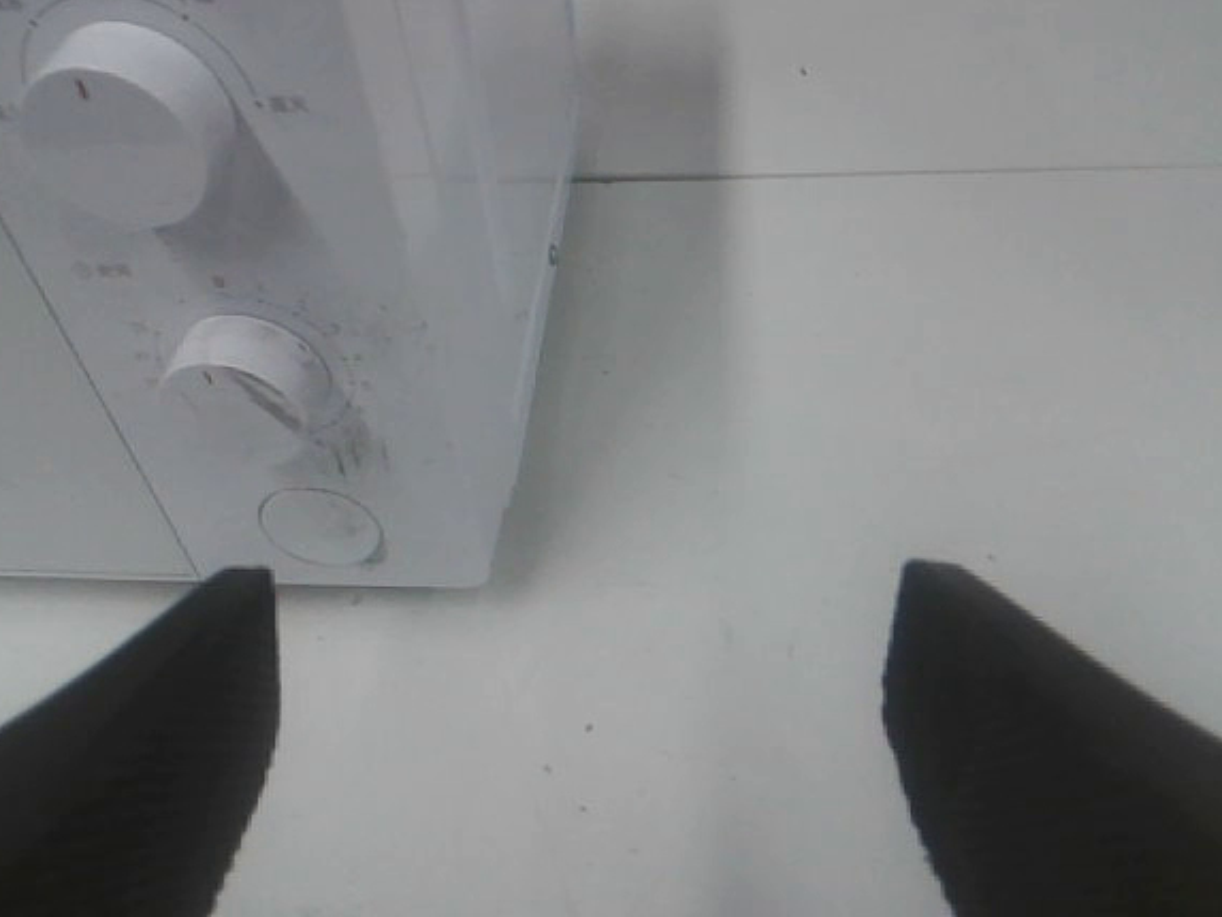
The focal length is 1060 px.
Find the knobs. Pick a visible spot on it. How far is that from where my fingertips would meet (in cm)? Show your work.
Where the fingertips would meet: at (582, 639), depth: about 12.0 cm
Knobs: at (116, 107), depth: about 20.2 cm
Forward = object depth - fingertip depth = 20.2 - 12.0 = 8.2 cm
Right of the fingertips: about -8.8 cm
Down from the fingertips: about -7.9 cm
Total distance = sqrt(forward^2 + right^2 + down^2) = sqrt(8.2^2 + (-8.8)^2 + (-7.9)^2) = 14.4 cm
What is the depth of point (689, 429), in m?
0.391
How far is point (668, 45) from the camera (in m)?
0.614
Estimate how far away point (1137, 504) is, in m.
0.350
